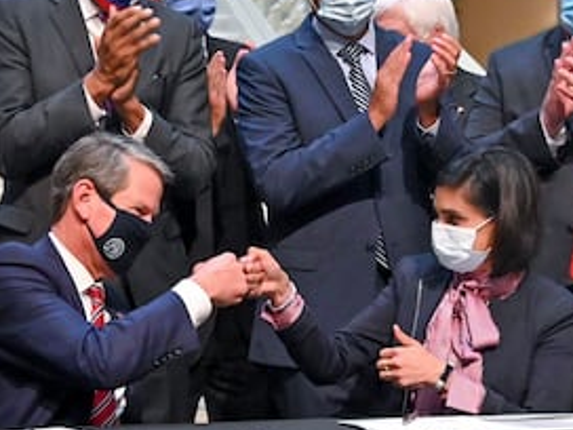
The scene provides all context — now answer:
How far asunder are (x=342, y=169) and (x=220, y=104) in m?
0.75

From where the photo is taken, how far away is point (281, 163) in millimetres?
4554

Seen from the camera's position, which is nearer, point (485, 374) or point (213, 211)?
point (485, 374)

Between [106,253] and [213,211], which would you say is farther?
[213,211]

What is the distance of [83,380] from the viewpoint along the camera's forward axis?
12.4 ft

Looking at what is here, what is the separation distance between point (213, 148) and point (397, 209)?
18.5 inches

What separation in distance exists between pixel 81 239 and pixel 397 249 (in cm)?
93

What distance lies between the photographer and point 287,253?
15.2 ft

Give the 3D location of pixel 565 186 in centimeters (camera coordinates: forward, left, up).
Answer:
(458, -64, 7)

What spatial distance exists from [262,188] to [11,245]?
85 centimetres

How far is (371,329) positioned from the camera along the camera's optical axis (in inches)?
172

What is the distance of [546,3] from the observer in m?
19.3

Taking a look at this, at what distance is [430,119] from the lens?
454cm

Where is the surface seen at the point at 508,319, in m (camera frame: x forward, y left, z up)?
(4.26, -0.47, -0.22)

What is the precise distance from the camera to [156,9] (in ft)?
15.8

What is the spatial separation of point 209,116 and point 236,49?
684 mm

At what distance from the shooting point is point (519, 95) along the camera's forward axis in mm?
4740

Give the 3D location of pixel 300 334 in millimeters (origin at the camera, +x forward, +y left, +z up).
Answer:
(4103, -28, -247)

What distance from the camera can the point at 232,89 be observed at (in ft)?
16.7

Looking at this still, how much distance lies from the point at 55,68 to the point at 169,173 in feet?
2.30

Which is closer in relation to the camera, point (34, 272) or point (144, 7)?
point (34, 272)
